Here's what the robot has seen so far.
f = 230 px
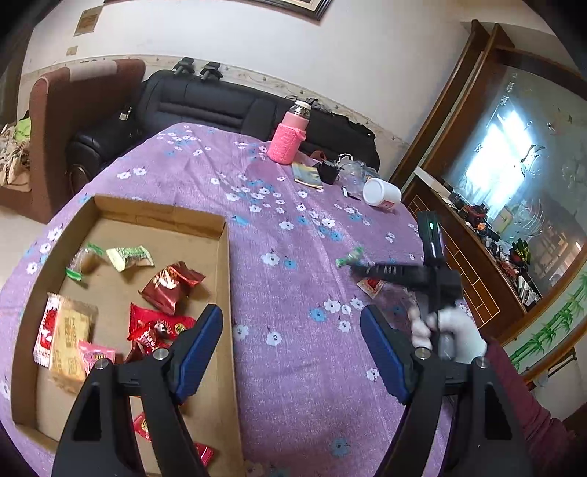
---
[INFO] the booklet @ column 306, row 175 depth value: 60.4 centimetres
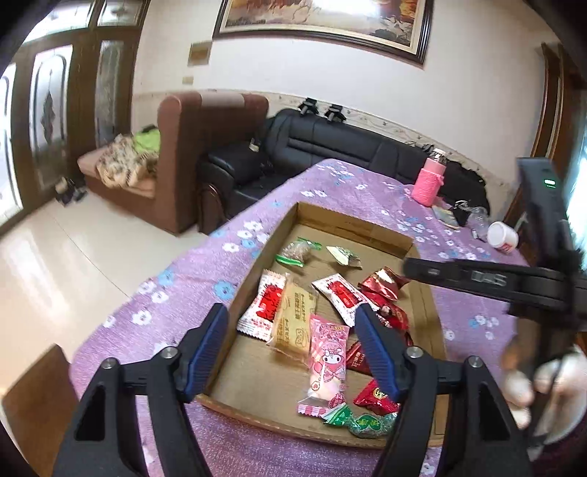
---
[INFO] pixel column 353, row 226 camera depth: 34.8 centimetres
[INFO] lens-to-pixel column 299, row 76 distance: 148.2 centimetres
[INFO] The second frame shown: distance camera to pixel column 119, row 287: 100.0 centimetres
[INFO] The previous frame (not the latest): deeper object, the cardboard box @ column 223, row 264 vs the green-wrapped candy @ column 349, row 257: the green-wrapped candy
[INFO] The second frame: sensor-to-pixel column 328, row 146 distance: 148.7 centimetres
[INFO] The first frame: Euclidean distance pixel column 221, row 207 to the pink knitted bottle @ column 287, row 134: 33.2 centimetres
